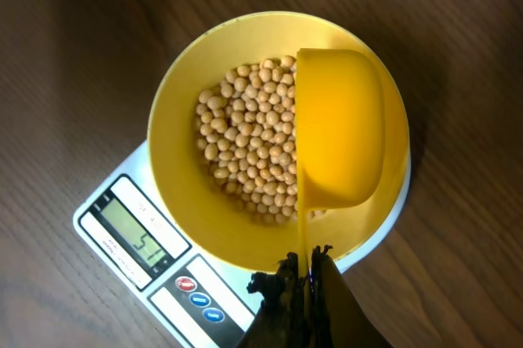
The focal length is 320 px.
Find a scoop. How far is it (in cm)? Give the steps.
Pixel: (338, 84)
Edge pixels: (296, 162), (381, 162)
Apparent size = 381 - 296 = 85 px
Physical size ≈ 2.7 cm
Distance = focal length × physical size / apparent size = 320 × 2.7 / 85 = 10.2 cm
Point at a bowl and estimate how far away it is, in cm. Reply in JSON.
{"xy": [264, 34], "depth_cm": 14.9}
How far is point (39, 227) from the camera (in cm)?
23.8
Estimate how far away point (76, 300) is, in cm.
24.2
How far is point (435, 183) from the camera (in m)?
0.225
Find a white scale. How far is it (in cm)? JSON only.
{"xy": [187, 285], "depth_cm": 22.0}
